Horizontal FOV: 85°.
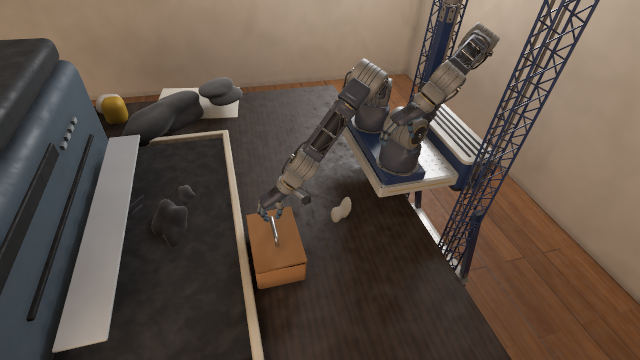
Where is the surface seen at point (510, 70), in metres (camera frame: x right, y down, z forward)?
(1.422, -0.817, 2.624)

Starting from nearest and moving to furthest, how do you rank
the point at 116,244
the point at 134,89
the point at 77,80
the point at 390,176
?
the point at 116,244 → the point at 390,176 → the point at 77,80 → the point at 134,89

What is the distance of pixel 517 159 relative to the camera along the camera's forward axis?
268.5 centimetres

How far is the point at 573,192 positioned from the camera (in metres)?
2.279

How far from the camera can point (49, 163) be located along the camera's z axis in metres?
1.023

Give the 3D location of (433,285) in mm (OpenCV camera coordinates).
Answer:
(377, 351, 1168)

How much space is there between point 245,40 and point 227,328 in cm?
296.9

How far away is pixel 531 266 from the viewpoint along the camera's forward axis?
2146mm

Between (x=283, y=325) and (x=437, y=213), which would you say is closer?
(x=283, y=325)

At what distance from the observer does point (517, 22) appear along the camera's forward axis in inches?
98.47

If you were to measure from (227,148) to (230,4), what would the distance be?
2100mm

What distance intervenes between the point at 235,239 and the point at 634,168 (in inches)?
84.09

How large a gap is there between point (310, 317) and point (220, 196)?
0.608 metres

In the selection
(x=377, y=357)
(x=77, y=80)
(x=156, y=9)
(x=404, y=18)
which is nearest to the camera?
(x=377, y=357)

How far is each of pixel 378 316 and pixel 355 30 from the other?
10.445 ft

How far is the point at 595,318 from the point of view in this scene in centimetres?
191.0

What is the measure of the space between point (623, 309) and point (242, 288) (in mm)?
2149

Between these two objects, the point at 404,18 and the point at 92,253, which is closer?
the point at 92,253

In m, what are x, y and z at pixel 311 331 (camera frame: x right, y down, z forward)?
(-0.025, 0.445, 1.034)

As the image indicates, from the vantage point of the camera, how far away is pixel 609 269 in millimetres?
2127

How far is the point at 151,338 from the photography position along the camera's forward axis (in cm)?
97.6

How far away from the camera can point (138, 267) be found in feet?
3.745

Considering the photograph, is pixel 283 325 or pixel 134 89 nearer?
pixel 283 325
